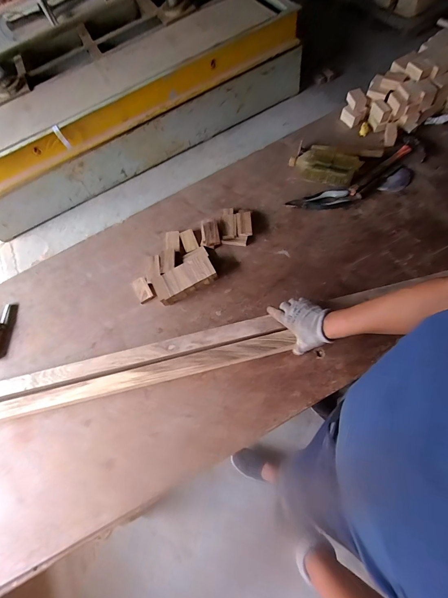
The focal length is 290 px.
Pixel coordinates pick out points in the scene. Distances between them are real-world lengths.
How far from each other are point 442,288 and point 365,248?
0.40 m

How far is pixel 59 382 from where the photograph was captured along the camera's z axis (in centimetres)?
77.4

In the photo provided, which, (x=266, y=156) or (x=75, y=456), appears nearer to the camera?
(x=75, y=456)

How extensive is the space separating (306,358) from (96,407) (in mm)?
570

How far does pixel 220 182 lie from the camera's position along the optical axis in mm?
1009

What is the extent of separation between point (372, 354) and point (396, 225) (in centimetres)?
39.5

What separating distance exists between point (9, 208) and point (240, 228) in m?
1.85

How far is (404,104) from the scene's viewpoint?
0.90 meters

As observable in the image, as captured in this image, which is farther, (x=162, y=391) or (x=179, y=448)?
(x=162, y=391)

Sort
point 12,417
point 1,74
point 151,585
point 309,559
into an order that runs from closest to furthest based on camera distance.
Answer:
point 309,559 < point 12,417 < point 151,585 < point 1,74

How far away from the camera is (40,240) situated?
2080mm

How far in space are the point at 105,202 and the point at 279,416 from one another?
2008 millimetres

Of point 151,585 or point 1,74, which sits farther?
point 1,74

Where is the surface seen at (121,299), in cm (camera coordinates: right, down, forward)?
(-32.1, 0.1, 90.1)

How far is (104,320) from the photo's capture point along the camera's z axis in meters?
0.88

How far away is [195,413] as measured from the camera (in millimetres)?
728

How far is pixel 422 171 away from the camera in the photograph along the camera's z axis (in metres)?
0.88

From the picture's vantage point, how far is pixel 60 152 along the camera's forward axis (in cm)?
178.0

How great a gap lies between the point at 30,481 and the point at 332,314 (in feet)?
2.76

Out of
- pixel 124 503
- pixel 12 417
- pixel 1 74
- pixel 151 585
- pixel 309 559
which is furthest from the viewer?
pixel 1 74

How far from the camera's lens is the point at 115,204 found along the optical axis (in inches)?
84.26

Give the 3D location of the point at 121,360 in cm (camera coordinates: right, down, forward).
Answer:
(-27.3, 16.5, 77.3)

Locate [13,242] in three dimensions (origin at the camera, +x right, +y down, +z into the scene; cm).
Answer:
(-148.5, -40.1, 203.7)
